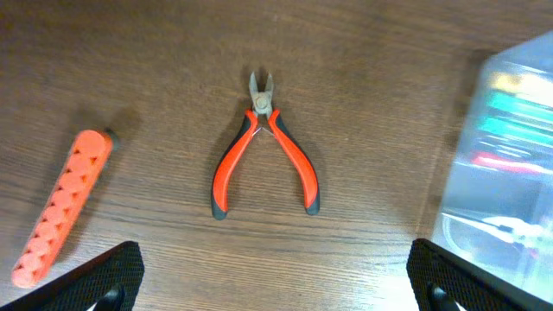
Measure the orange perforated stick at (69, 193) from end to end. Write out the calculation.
True span ~ 12.0 cm
Endpoints: (25, 287), (99, 132)
Span in the image = sqrt((99 - 25)**2 + (287 - 132)**2) = 172 px
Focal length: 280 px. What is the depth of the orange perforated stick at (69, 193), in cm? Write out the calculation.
Depth = focal length * true span / span in the image = 280 * 12.0 / 172 = 19.5 cm
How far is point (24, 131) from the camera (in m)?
0.206
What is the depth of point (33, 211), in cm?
21.2
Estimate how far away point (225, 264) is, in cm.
22.0
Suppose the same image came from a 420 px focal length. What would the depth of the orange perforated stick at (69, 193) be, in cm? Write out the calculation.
Depth = focal length * true span / span in the image = 420 * 12.0 / 172 = 29.3 cm
